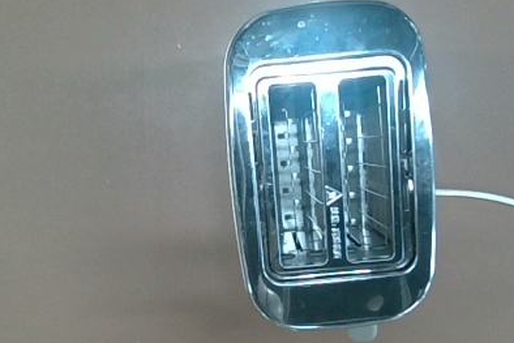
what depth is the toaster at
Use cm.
Approximately 38.5 cm.
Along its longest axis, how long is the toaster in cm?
Approximately 24.8 cm.
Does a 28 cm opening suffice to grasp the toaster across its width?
Yes.
